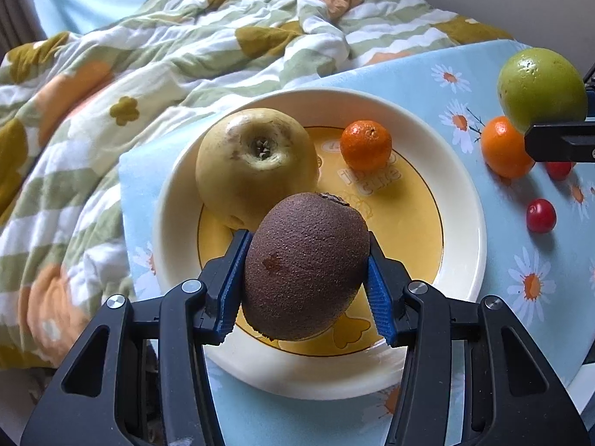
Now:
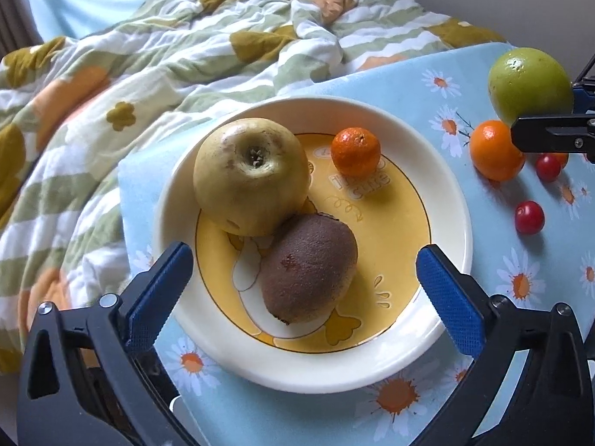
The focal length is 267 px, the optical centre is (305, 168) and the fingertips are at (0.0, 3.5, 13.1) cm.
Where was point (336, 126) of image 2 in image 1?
[346, 119]
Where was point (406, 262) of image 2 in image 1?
[417, 261]
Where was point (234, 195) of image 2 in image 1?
[239, 188]
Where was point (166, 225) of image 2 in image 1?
[166, 220]
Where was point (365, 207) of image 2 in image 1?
[375, 203]
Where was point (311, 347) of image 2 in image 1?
[318, 350]
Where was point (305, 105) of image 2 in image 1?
[313, 98]
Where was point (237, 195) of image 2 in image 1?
[242, 188]
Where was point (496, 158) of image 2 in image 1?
[508, 154]
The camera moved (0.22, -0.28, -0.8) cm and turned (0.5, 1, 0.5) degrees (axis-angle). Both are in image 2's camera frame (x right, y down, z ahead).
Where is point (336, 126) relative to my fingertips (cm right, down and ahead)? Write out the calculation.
Same point in image 1: (346, 119)
Lens distortion: small
Without the rotation = (346, 119) rotated by (-0.5, -1, -0.5) degrees = (341, 121)
Shift in x = 341 - 336 = 5 px, too small to triangulate
Depth by eye ≈ 21.0 cm
Right of the camera = (x - centre x) · depth / focal length = (336 - 305) · 21.0 / 267 = 2.4 cm
Down from the camera = (y - centre y) · depth / focal length = (126 - 168) · 21.0 / 267 = -3.3 cm
From the fingertips = (right, down, depth) - fingertips = (2.4, -3.3, 21.0) - (0.0, 3.5, 13.1) = (2.4, -6.8, 7.9) cm
If I closed now, would that point be between the fingertips? no
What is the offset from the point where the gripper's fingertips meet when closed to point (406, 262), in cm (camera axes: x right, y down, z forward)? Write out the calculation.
Same point in image 1: (417, 261)
Lens distortion: too large to triangulate
Depth by eye ≈ 16.0 cm
Right of the camera ≈ 6.7 cm
Down from the camera ≈ 6.2 cm
From the fingertips = (right, down, depth) - fingertips = (6.7, 6.2, 16.0) - (0.0, 3.5, 13.1) = (6.7, 2.7, 2.9) cm
If I closed now, would that point be between the fingertips? no
